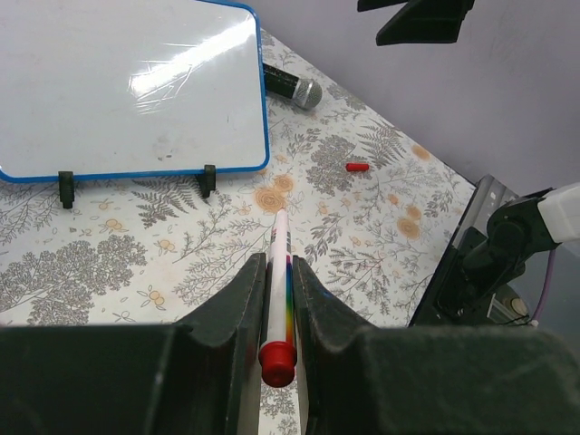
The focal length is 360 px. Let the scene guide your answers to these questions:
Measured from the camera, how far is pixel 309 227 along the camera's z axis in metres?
0.471

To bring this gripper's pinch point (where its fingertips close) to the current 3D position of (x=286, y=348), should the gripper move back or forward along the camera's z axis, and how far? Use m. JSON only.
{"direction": "back", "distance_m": 0.056}

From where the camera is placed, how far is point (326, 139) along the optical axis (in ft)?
1.978

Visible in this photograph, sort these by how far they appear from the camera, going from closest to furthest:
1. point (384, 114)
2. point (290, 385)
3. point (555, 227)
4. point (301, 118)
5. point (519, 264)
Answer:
1. point (290, 385)
2. point (555, 227)
3. point (519, 264)
4. point (301, 118)
5. point (384, 114)

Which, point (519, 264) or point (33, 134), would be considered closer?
point (33, 134)

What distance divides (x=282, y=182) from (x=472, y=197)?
1.262 ft

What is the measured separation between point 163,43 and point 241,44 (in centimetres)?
9.6

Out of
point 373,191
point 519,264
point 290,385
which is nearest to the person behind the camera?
point 290,385

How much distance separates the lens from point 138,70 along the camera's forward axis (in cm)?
39.5

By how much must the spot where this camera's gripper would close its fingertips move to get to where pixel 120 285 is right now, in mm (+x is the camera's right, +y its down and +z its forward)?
(-156, 44, 193)

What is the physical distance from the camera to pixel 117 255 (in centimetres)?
35.9

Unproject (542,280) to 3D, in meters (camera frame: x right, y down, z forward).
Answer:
(0.426, 0.098, 0.576)

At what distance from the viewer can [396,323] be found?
427 millimetres

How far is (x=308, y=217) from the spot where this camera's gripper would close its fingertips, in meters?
0.334

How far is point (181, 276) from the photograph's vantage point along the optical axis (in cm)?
36.9

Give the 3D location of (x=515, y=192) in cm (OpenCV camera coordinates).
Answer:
(46.6, -5.7, 70.6)

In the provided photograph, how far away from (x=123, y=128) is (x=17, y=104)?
97mm

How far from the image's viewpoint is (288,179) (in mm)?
510

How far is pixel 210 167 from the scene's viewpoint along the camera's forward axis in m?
0.423

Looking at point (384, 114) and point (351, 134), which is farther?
point (384, 114)

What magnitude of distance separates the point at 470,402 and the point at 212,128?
1.437 ft

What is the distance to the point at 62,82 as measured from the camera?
1.193ft

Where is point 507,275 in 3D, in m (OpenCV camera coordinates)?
(0.292, 0.070, 0.456)

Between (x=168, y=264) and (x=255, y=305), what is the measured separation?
304 mm

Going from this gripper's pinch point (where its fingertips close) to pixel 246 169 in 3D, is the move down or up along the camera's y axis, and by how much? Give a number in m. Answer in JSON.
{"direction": "up", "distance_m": 0.085}

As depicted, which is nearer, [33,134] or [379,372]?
[379,372]

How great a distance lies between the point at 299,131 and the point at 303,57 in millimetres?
309
